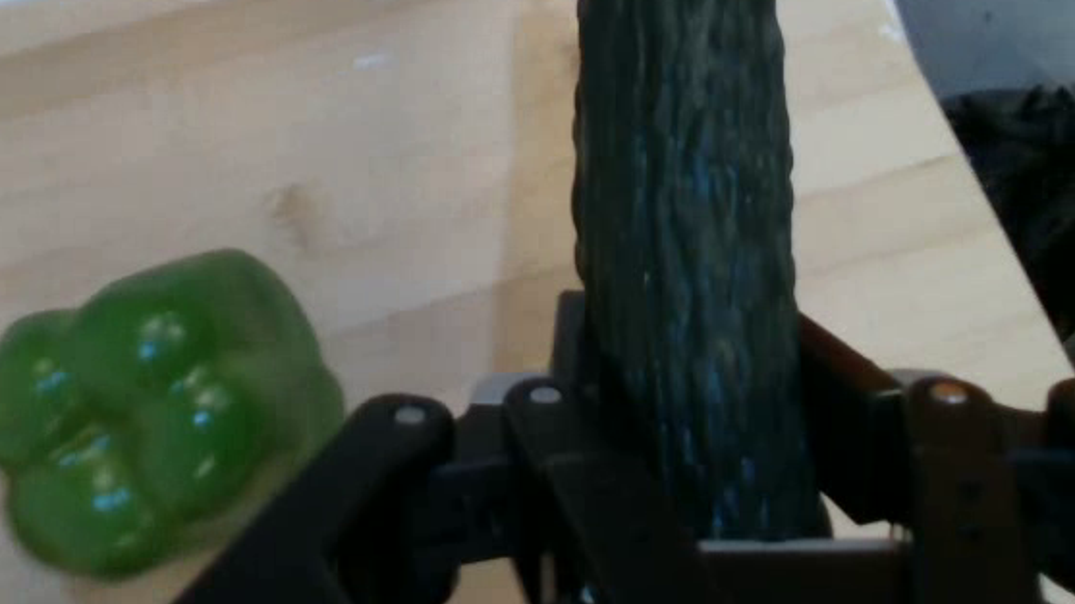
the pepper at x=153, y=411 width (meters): 0.08
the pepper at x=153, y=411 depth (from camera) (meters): 0.24
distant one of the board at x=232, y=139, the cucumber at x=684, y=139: board
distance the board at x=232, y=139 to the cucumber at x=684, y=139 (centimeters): 23
